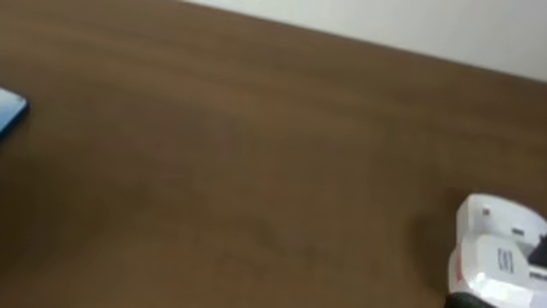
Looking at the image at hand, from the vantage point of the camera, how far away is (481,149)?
55.1cm

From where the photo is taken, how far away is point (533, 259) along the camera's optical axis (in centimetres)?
40.6

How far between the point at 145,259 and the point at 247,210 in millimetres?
92

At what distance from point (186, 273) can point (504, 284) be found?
8.20 inches

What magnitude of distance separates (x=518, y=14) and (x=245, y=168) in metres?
0.305

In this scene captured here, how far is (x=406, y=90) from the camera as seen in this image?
1.922ft

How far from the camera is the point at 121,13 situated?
0.590 m

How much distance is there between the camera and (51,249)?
1.339ft

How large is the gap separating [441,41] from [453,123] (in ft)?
0.321

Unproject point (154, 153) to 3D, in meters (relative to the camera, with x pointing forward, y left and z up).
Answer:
(0.481, 0.103, 0.001)

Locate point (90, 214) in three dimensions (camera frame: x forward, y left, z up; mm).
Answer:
(432, 144, -48)

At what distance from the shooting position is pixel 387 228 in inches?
18.83

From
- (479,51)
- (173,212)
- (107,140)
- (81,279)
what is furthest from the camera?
(479,51)

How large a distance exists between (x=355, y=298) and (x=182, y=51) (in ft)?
0.944

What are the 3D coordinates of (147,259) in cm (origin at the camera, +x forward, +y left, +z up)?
(41.8, 9.4, -7.8)

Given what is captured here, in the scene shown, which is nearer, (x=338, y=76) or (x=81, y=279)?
(x=81, y=279)

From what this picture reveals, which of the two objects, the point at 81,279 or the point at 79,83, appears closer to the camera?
the point at 81,279

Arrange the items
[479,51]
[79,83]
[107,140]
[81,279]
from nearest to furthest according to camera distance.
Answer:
[81,279]
[107,140]
[79,83]
[479,51]

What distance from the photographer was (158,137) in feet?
1.617

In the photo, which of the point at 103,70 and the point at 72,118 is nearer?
the point at 72,118

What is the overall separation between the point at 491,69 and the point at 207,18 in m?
0.299

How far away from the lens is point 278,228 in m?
0.458

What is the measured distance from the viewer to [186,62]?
0.559 metres
